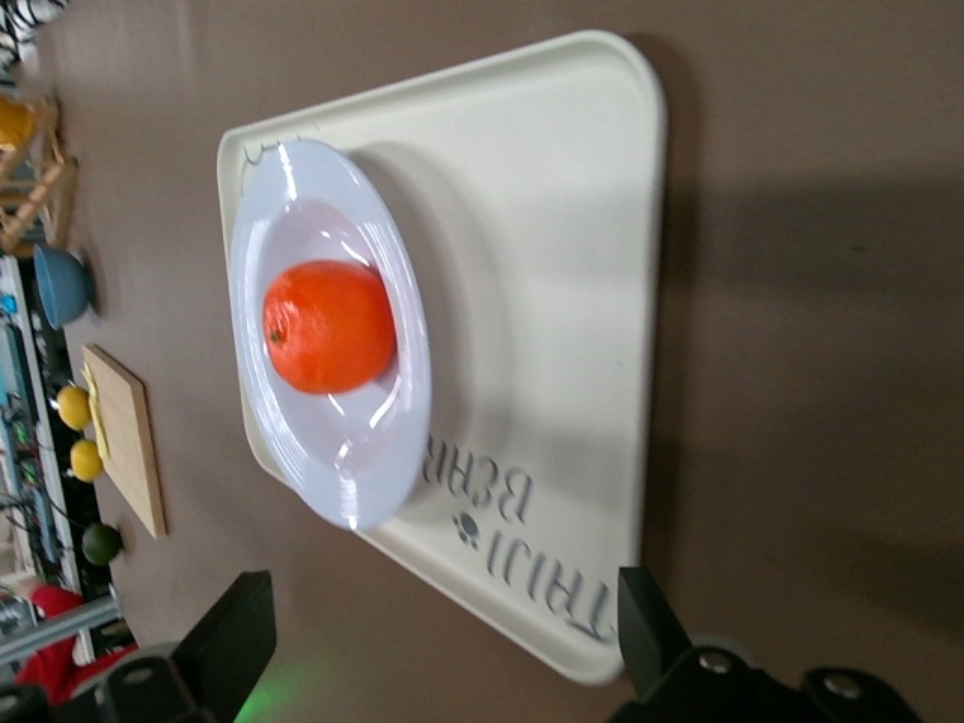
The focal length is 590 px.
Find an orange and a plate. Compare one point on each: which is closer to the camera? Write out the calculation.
Orange: pixel (326, 320), depth ≈ 28.8 cm
Plate: pixel (347, 451), depth ≈ 36.5 cm
Compare the depths: 28.8 < 36.5
Closer: orange
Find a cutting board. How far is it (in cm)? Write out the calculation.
Position in the image: (122, 398)
Edge pixels: (112, 359), (142, 522)
Span in the image = √((142 − 112)² + (522 − 359)²) = 166 px
Physical span ≈ 25.5 cm
Depth = focal length × physical span ÷ span in the image = 590 × 25.5 ÷ 166 = 90.6 cm
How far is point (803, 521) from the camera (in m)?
0.189
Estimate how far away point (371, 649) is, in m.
0.433
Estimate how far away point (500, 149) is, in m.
0.254
